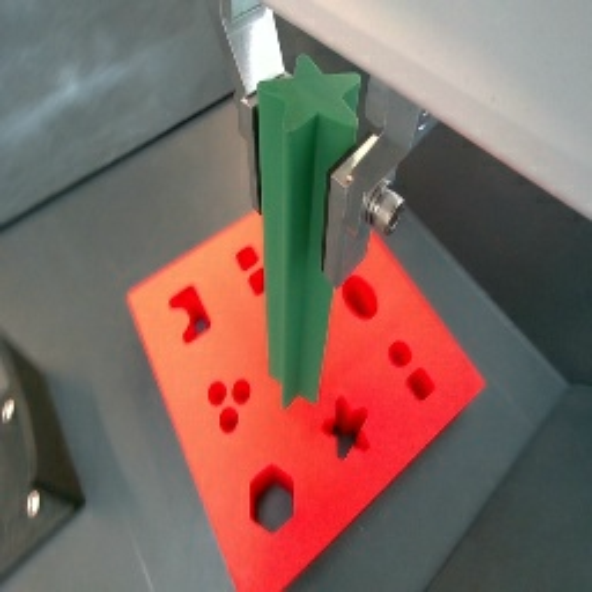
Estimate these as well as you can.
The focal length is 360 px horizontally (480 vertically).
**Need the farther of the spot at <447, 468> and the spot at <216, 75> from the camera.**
The spot at <216, 75> is the more distant one.

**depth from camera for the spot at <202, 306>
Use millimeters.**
335 mm from the camera.

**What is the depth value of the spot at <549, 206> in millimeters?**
That's 307 mm.

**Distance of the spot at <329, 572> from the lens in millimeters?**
Estimated at 289 mm.

